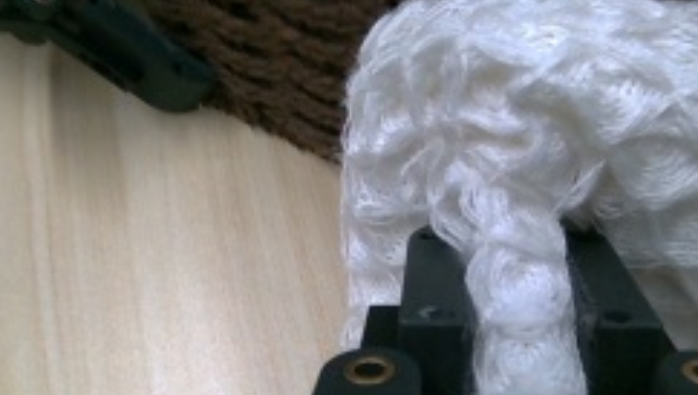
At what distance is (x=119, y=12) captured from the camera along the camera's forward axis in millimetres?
187

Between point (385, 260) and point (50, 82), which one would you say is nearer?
point (385, 260)

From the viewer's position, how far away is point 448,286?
0.08m

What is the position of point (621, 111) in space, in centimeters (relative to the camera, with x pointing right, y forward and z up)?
(3.4, 7.5, 1.1)

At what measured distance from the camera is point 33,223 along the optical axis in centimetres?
19.4

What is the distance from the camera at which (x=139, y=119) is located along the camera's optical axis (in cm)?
21.4

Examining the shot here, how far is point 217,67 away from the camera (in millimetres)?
191

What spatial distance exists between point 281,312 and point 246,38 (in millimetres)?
71

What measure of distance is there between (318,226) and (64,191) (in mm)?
78

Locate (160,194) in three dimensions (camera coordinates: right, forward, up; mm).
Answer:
(-54, 194, 1)

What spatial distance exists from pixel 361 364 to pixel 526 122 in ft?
0.12

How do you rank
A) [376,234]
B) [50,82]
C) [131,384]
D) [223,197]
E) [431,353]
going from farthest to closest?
[50,82], [223,197], [131,384], [376,234], [431,353]

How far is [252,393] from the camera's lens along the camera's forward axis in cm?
15.5

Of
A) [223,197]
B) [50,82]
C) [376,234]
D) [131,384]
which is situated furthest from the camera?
[50,82]

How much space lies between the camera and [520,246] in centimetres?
8.1

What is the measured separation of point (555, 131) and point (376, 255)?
48 millimetres

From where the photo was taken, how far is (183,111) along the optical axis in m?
0.21

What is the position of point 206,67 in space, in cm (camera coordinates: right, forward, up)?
(-4.1, 19.4, 3.8)

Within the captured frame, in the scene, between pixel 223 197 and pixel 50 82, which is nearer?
pixel 223 197

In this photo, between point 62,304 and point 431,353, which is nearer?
point 431,353

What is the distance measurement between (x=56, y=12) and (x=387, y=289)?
12.4cm

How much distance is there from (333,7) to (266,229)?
71 millimetres

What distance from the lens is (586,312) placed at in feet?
0.25
